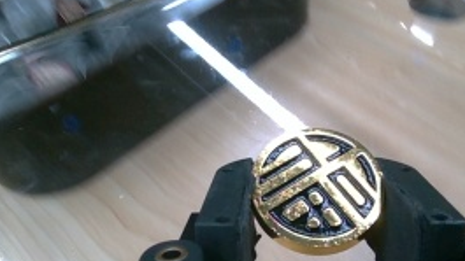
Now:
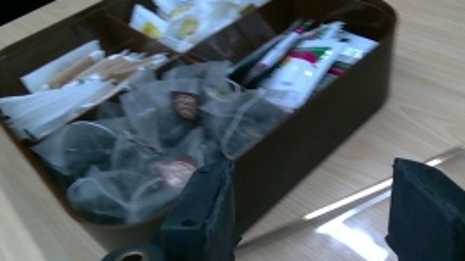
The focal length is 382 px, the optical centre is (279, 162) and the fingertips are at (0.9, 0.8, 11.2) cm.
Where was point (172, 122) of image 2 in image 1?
[53, 26]
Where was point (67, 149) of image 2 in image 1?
out of view
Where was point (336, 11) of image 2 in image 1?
out of view
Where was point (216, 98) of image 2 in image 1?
[107, 6]
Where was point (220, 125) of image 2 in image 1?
[106, 32]
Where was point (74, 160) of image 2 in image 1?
out of view
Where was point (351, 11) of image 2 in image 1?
out of view
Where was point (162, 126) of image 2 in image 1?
[42, 29]
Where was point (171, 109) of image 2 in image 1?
[54, 12]
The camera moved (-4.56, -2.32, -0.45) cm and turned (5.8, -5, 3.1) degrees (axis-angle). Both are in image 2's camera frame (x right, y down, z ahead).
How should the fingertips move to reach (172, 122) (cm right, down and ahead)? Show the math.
Same point in image 1: (53, 26)
Lens distortion: small
Corrected for the turn = (53, 26) rotated by (-5.8, 5, -3.1) degrees = (96, 84)
Shift in x = 96 - 172 = -76 px
Pixels from centre = 96 - 279 = -183 px
Depth = (focal length · move right - pixels from centre · move ahead) / shift = (382 · (-4.56) - (-183) · (-0.45)) / (-76) = (-1741.92 - 82.35) / (-76) = -1824.27 / (-76) = 24.0 cm
Right of the camera = (x - centre x) · depth / focal length = (172 - 279) · 24.0 / 382 = -6.7 cm
Down from the camera = (y - centre y) · depth / focal length = (122 - 162) · 24.0 / 382 = -2.5 cm
Offset = (right, down, depth) - fingertips = (-6.7, -2.5, 24.0) - (0.9, 0.8, 11.2) = (-7.6, -3.3, 12.8) cm
Would closing now pinch that exact spot? no
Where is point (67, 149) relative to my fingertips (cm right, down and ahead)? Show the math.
Same point in image 1: out of view, so can't triangulate
Depth ≈ 23.4 cm
Right of the camera = (x - centre x) · depth / focal length = (67 - 279) · 23.4 / 382 = -13.0 cm
Down from the camera = (y - centre y) · depth / focal length = (149 - 162) · 23.4 / 382 = -0.8 cm
Offset = (right, down, depth) - fingertips = (-13.0, -0.8, 23.4) - (0.9, 0.8, 11.2) = (-13.9, -1.6, 12.2) cm
Would closing now pinch that exact spot? no
